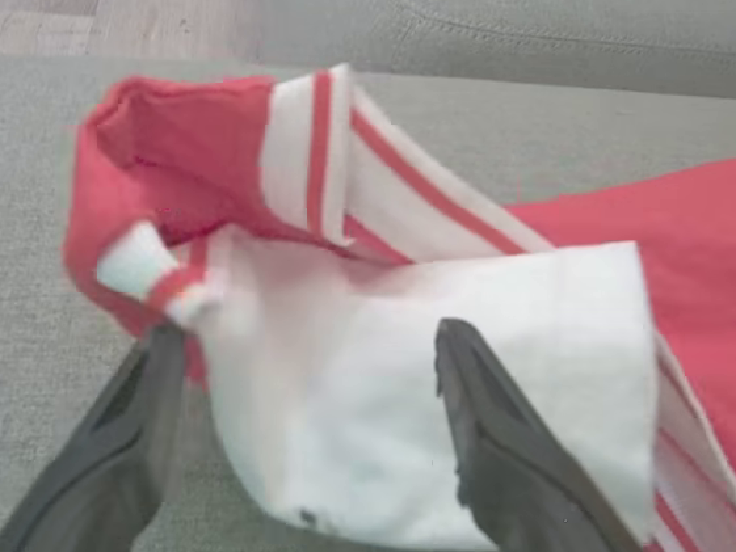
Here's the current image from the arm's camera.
Kindly provide the distance between point column 106, row 538 and point column 432, row 264.
[1] 94 mm [2] 160 mm [3] 274 mm [4] 468 mm
1
Which sits further from the lens, point column 5, row 197 or point column 688, row 104?
[1] point column 688, row 104 [2] point column 5, row 197
1
How far is point column 432, row 264 from where the picture was taken?
[1] 303 mm [2] 147 mm
2
Would you say point column 106, row 538 is behind point column 383, row 5, depth-wise, from the camera's view?
[1] No [2] Yes
1
how far away is point column 543, row 197 from the camera in this shot
[1] 484 mm [2] 252 mm
2
